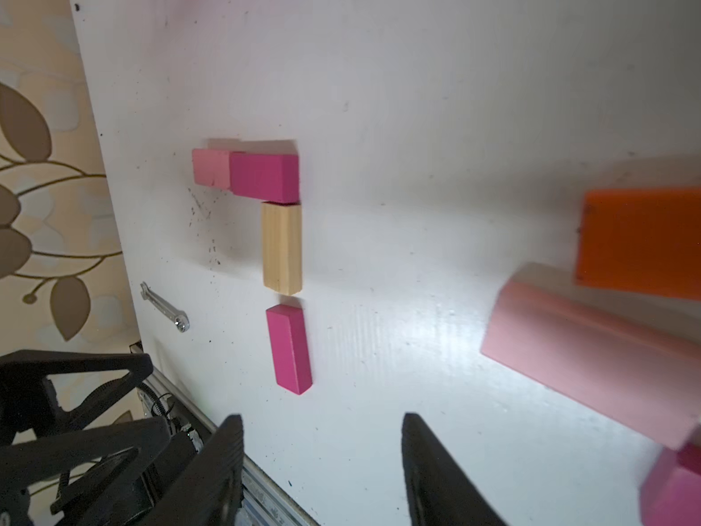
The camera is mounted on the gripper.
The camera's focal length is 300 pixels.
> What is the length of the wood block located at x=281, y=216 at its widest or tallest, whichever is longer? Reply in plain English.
around 59 mm
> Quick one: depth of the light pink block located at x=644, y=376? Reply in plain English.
That's 95 mm.
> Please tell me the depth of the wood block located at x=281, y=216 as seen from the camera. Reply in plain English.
It's 198 mm away.
